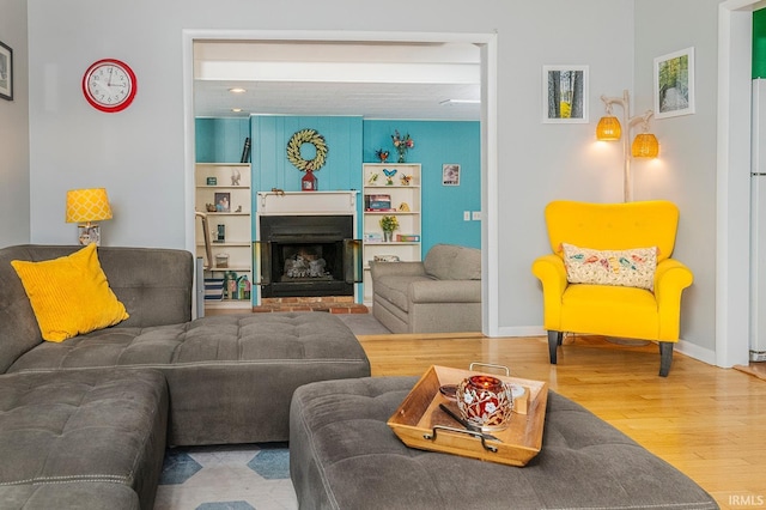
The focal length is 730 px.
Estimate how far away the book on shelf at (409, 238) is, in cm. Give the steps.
Opposite edges: (396, 237), (420, 239)
Actual size ≈ 32.6 cm
Size in the image = √((420 − 396)² + (239 − 237)²) = 24 px
Depth = focal length × actual size ÷ size in the image = 730 × 32.6 ÷ 24 = 991.6 cm
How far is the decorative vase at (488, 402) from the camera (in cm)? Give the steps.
Opposite edges: (456, 402), (513, 402)
Actual size ≈ 15.2 cm
Size in the image = 513 − 456 = 57 px
Depth = focal length × actual size ÷ size in the image = 730 × 15.2 ÷ 57 = 194.7 cm
